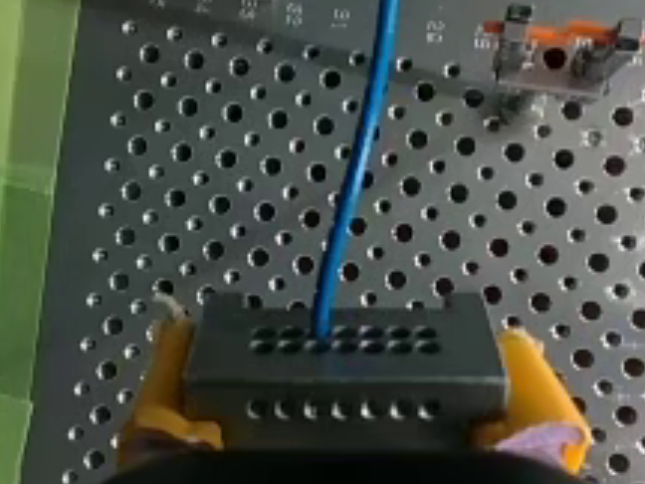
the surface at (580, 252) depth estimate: 36.8 cm
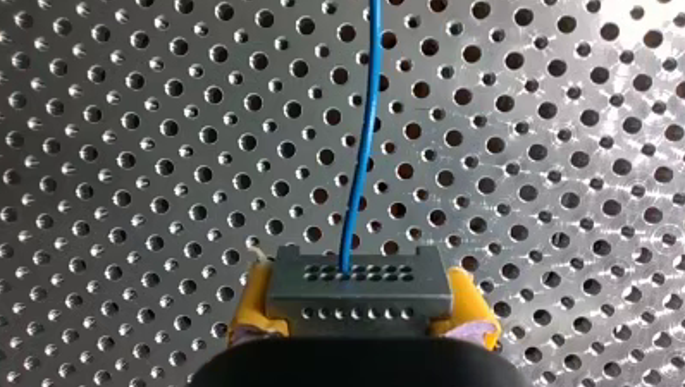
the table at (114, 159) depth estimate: 26.9 cm
